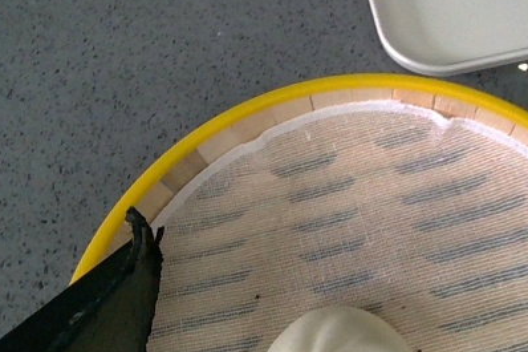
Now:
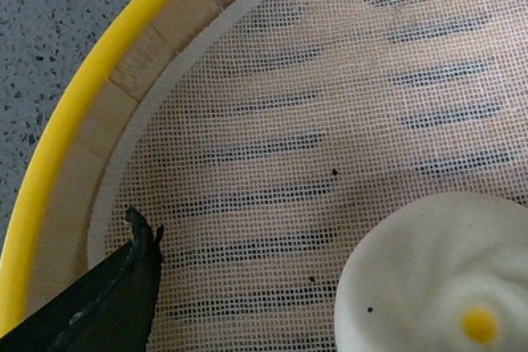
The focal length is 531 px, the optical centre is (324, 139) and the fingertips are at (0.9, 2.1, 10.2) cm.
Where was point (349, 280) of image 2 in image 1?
out of view
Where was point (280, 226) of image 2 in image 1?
[223, 338]
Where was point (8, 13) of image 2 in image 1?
[18, 188]
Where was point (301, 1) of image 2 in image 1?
[230, 179]
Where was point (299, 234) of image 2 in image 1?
[235, 342]
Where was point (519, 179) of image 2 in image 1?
[376, 291]
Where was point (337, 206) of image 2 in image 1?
[260, 320]
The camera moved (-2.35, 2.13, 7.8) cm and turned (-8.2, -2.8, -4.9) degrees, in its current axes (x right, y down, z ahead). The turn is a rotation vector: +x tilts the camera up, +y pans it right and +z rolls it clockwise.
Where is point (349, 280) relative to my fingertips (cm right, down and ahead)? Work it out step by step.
Match in image 1: out of view, so can't triangulate
Estimated depth ≈ 11.0 cm
Right of the camera = (x - centre x) * depth / focal length = (349 - 324) * 11.0 / 531 = 0.5 cm
Down from the camera = (y - centre y) * depth / focal length = (280 - 139) * 11.0 / 531 = 2.9 cm
Offset = (right, down, depth) - fingertips = (0.5, 2.9, 11.0) - (0.9, 2.1, 10.2) = (-0.4, 0.8, 0.8) cm
Would the fingertips close on that exact spot? maybe
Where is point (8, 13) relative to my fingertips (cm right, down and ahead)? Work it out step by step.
Match in image 1: (18, 188)
Lens distortion: small
Without the rotation = (18, 188) rotated by (8.2, 2.8, 4.9) degrees = (52, 87)
Shift in y = 87 - 13 = 74 px
Pixels from centre = 87 - 139 = -52 px
Depth = (focal length * move down - pixels from centre * move ahead) / shift = (531 * 2.13 - (-52) * 7.8) / 74 = (1131.03 - (-405.6)) / 74 = 1536.63 / 74 = 20.8 cm
Right of the camera = (x - centre x) * depth / focal length = (8 - 324) * 20.8 / 531 = -12.4 cm
Down from the camera = (y - centre y) * depth / focal length = (13 - 139) * 20.8 / 531 = -4.9 cm
Offset = (right, down, depth) - fingertips = (-12.4, -4.9, 20.8) - (0.9, 2.1, 10.2) = (-13.3, -7.0, 10.6) cm
Would the fingertips close on that exact spot? no
